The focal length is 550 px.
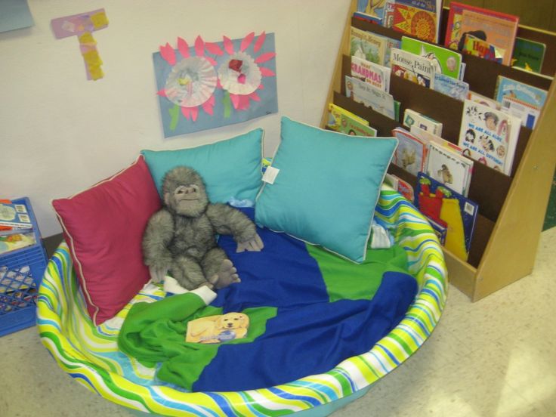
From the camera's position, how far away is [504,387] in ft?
4.88

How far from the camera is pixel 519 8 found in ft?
8.00

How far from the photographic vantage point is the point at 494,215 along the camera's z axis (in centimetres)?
163

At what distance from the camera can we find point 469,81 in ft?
5.32

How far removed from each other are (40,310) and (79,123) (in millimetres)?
645

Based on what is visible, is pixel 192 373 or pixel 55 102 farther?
pixel 55 102

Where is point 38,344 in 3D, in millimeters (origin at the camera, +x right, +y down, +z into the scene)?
(-748, 423, 1724)

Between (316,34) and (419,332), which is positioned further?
(316,34)

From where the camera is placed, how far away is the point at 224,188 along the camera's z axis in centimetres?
187

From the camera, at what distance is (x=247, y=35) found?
192cm

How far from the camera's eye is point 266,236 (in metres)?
1.82

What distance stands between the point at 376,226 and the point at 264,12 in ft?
2.74

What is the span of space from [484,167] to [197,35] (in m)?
1.01

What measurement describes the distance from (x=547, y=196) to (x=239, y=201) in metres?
0.96

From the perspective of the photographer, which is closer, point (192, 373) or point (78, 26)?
point (192, 373)

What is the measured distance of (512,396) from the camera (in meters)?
1.46

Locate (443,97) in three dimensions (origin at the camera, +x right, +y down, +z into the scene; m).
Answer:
(0.50, -0.33, 1.67)

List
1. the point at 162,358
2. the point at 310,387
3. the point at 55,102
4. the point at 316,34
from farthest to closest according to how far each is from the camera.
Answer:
the point at 316,34, the point at 55,102, the point at 162,358, the point at 310,387

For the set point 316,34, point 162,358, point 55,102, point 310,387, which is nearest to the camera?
point 310,387

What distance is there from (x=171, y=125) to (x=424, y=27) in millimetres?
903

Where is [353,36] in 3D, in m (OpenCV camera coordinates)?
(0.28, -0.64, 2.05)

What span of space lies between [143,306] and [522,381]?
1079 millimetres

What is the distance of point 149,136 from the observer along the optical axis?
1938 mm
